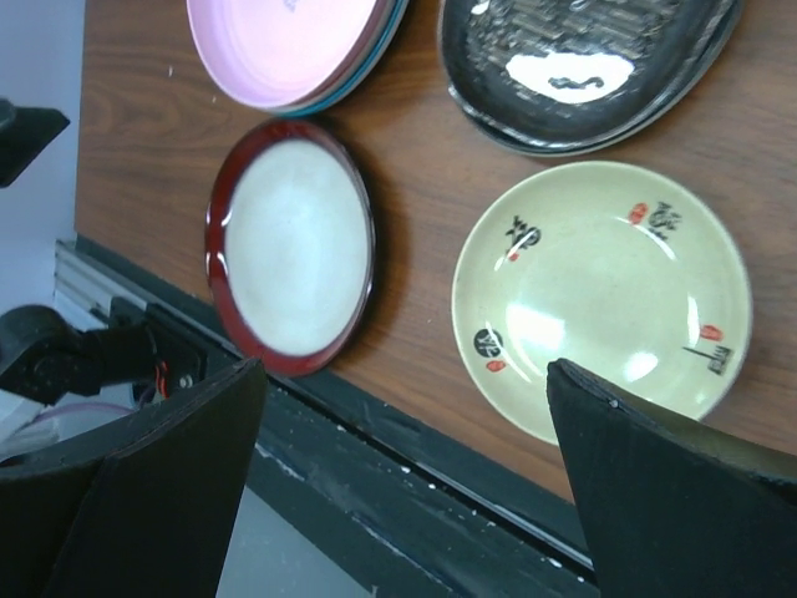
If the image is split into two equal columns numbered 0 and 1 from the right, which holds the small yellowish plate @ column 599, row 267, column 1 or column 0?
column 0
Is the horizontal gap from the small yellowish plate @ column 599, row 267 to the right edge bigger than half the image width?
no
